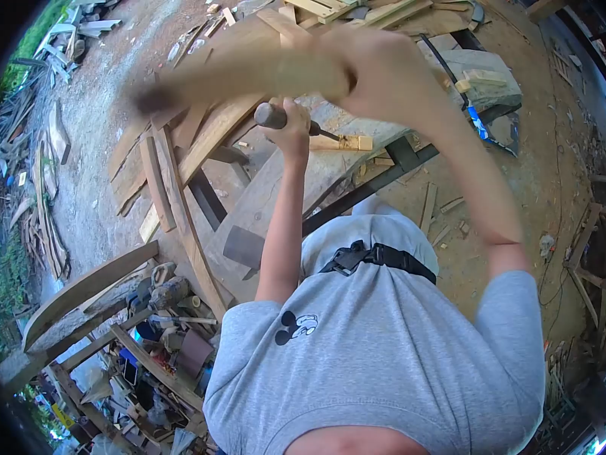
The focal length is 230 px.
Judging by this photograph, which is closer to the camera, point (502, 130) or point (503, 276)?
point (503, 276)

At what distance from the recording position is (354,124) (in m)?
0.482

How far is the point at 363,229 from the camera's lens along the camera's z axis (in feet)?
1.251

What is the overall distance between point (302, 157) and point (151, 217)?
1.961 feet

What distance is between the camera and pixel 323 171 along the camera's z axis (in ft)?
1.671

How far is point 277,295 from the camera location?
331 millimetres

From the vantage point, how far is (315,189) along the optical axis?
1.696 ft

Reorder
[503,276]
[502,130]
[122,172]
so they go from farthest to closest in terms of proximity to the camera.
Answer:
1. [502,130]
2. [122,172]
3. [503,276]

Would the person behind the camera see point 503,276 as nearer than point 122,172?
Yes

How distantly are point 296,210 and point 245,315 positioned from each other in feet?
0.561

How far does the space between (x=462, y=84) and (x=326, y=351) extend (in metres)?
0.642

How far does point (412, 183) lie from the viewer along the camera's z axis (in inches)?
46.15

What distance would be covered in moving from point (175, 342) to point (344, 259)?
149.4cm

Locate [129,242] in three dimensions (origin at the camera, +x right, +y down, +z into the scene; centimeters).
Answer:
(-137.7, 10.3, 146.7)

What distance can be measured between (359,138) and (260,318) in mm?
396

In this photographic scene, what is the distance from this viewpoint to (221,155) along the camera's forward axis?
42.66 inches

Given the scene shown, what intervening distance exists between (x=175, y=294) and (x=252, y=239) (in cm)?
94.4

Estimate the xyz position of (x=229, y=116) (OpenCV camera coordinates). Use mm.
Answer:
(-205, -303, 564)

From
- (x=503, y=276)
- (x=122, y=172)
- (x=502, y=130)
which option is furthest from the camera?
(x=502, y=130)

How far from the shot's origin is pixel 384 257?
32.9 centimetres

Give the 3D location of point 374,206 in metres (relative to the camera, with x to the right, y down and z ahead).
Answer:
(0.213, -0.062, 0.670)

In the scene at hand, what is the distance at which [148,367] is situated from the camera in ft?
2.656
